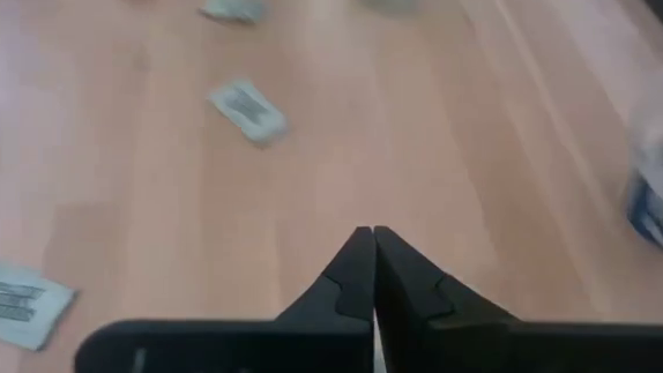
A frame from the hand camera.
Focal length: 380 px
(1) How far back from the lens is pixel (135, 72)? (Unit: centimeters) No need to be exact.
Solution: 30 centimeters.
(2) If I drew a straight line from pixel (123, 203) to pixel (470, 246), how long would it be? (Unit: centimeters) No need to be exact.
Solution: 23 centimeters or so.
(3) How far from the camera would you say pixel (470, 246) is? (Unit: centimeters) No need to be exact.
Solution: Pixel (470, 246) sits about 24 centimeters away.
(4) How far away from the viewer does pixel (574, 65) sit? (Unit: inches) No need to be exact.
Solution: Somewhere near 13 inches.
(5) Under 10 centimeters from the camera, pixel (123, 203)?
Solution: Nope
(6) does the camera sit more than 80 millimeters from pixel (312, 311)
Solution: Nope
